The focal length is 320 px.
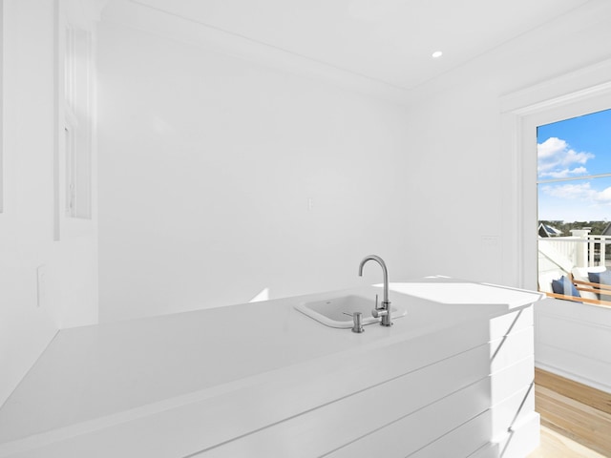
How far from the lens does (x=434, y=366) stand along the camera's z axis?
126cm

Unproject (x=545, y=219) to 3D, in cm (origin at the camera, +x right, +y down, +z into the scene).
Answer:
(199, -8, 266)

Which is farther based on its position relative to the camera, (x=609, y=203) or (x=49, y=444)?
(x=609, y=203)

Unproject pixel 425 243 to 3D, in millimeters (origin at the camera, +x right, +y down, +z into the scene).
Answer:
(1333, 165, 3578)

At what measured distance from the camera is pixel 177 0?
6.93 ft

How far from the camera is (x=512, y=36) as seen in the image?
2.56 m

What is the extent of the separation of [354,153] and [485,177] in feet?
4.16

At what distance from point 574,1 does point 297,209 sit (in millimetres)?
2469

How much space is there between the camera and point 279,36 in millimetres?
2518

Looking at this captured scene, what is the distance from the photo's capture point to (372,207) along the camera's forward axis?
11.6 ft

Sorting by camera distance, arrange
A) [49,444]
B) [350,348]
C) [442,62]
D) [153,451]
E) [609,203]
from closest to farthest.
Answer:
1. [49,444]
2. [153,451]
3. [350,348]
4. [609,203]
5. [442,62]

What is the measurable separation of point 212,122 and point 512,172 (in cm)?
258

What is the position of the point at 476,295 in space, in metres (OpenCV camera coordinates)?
(0.88, 0.34, 1.65)

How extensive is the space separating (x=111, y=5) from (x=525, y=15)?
2868mm

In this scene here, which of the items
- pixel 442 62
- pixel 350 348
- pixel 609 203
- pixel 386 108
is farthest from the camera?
pixel 386 108

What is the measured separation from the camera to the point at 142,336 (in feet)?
3.55

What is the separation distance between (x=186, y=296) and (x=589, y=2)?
3.52m

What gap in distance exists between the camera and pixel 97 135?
7.22 feet

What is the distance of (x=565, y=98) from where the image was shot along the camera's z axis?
245 cm

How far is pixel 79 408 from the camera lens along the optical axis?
667 mm

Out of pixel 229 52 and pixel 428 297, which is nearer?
pixel 428 297

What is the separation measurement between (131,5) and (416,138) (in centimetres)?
292

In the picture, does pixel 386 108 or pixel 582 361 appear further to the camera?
pixel 386 108
